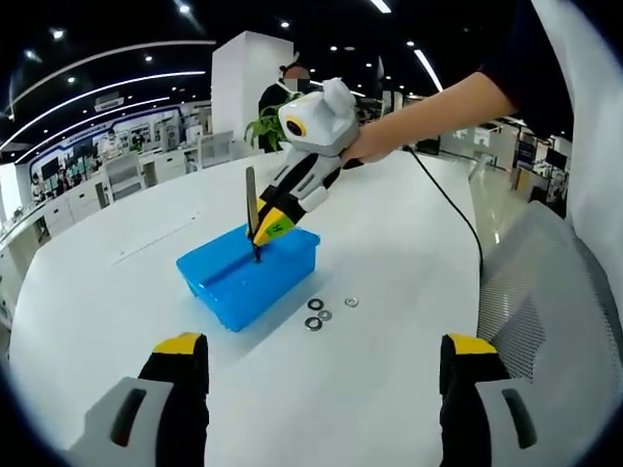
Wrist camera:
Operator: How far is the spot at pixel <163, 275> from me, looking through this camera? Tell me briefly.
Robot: Seen from the camera, the spot at pixel <163, 275> lies at a depth of 29.7 cm.
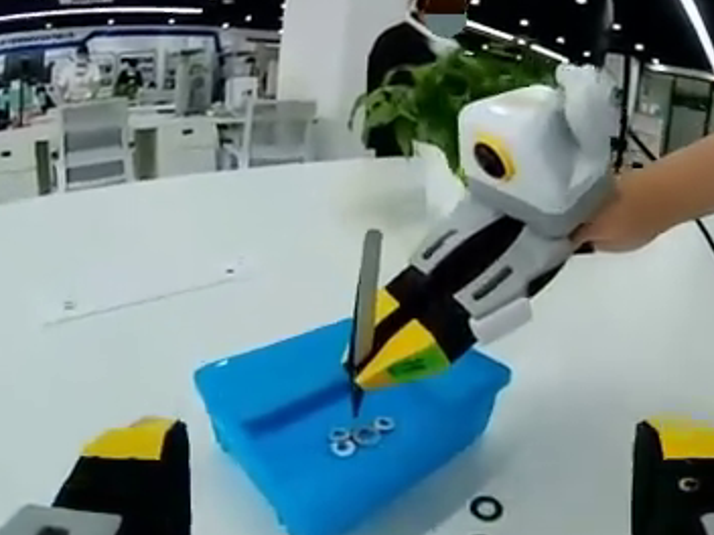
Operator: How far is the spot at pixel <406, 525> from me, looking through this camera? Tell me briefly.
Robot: Seen from the camera, the spot at pixel <406, 525> lies at a depth of 20.6 cm.
